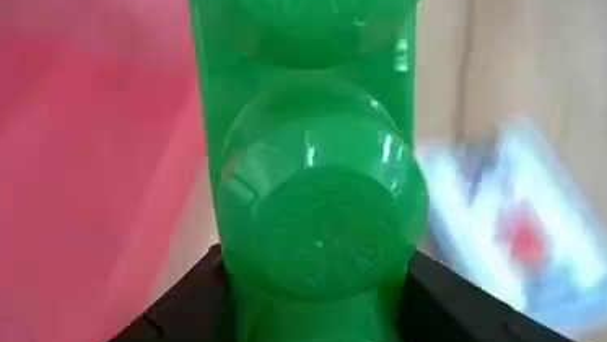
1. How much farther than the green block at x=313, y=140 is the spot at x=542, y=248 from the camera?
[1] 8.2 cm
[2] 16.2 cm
2
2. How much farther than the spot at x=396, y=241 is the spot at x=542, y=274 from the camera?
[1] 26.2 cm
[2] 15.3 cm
2
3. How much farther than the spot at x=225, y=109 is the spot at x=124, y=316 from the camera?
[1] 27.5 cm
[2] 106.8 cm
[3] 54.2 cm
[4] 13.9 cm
4
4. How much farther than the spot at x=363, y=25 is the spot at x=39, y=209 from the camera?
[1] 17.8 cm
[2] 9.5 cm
1
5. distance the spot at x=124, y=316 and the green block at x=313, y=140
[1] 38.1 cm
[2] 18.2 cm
2
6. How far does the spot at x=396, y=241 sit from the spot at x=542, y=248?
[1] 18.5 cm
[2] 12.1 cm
1
